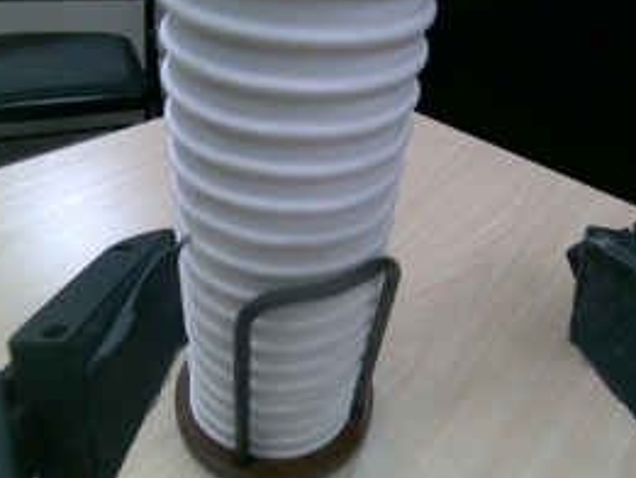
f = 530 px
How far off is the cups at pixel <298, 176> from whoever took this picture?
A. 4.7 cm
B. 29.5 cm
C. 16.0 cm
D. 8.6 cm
C.
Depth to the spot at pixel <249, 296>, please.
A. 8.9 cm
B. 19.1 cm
B.
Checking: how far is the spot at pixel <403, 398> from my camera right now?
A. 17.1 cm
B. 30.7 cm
B.
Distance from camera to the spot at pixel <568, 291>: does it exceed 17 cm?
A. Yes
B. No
A.
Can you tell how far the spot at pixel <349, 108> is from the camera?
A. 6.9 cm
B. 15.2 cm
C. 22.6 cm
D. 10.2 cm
B.
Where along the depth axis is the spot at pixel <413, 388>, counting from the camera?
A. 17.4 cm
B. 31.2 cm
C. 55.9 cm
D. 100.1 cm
B.
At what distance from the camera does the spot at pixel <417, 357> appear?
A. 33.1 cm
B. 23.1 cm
A.
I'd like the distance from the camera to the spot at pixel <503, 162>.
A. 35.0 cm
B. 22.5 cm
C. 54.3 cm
C.
